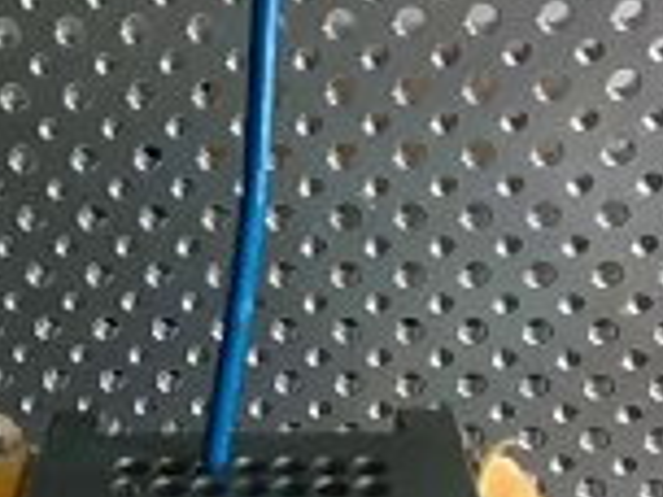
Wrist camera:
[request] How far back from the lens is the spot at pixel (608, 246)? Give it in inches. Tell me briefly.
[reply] Relative to the camera, the spot at pixel (608, 246) sits at a depth of 16.1 inches.
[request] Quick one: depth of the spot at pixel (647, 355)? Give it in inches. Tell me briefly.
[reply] From the lens, the spot at pixel (647, 355) is about 16.7 inches away.
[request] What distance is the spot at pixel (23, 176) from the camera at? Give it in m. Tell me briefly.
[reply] In camera coordinates, the spot at pixel (23, 176) has a depth of 0.409 meters.
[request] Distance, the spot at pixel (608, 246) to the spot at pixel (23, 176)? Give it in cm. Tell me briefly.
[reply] Straight-line distance, the spot at pixel (608, 246) to the spot at pixel (23, 176): 18.2 centimeters.
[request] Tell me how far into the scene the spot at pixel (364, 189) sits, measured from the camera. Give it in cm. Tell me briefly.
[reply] In this image, the depth of the spot at pixel (364, 189) is roughly 40.6 centimeters.
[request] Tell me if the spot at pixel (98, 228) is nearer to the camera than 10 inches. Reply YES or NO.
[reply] NO
